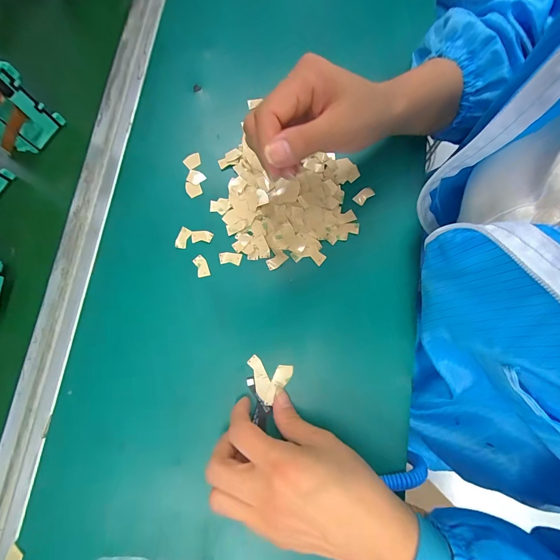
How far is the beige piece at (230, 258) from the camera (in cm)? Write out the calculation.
Edges: (219, 257), (241, 259)
True size ≈ 2.1 cm
Size in pixels = √((241 − 219)² + (259 − 257)²) = 22 px
Focal length ≈ 310 px
Distance from the camera = focal length × true size / size in pixels = 310 × 2.1 / 22 = 29.6 cm
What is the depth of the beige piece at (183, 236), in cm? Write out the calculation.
Edges: (186, 228), (178, 248)
True size ≈ 2.1 cm
Size in pixels = √((186 − 178)² + (248 − 228)²) = 22 px
Distance from the camera = focal length × true size / size in pixels = 310 × 2.1 / 22 = 29.6 cm
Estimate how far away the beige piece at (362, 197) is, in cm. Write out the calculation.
Edges: (355, 203), (372, 189)
True size ≈ 2.1 cm
Size in pixels = √((372 − 355)² + (203 − 189)²) = 22 px
Distance from the camera = focal length × true size / size in pixels = 310 × 2.1 / 22 = 29.6 cm
